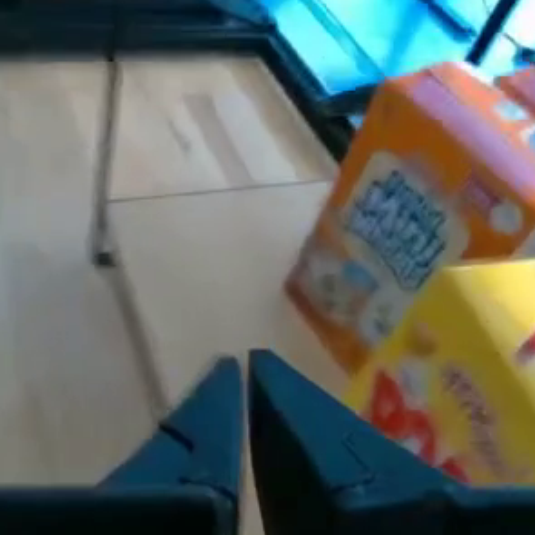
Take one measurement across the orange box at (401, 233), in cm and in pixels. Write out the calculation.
True size: about 12.7 cm
Edges: (312, 327), (520, 109)
Apparent size = sqrt((520 - 312)^2 + (327 - 109)^2) = 301 px
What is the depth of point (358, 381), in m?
0.186
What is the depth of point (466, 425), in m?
0.143
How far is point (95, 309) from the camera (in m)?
0.324
